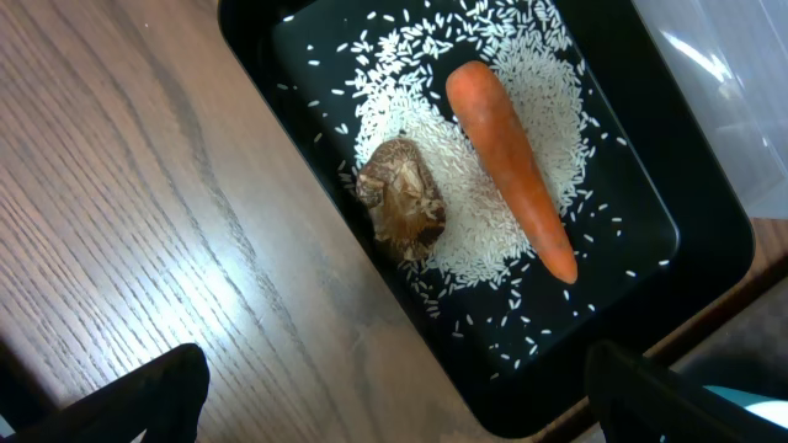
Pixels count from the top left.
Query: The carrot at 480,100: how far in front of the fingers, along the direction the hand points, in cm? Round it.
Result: Roughly 14 centimetres
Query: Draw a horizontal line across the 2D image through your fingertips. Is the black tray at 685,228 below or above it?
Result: Above
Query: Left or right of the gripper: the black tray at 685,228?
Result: Right
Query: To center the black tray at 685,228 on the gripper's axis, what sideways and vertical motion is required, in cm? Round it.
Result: 18 centimetres to the right, then 4 centimetres down
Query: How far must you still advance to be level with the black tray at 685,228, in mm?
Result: Roughly 155 millimetres
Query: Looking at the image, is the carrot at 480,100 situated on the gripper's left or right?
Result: Right
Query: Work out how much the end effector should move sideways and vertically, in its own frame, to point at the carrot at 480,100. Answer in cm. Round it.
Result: 4 centimetres to the right, then 4 centimetres up
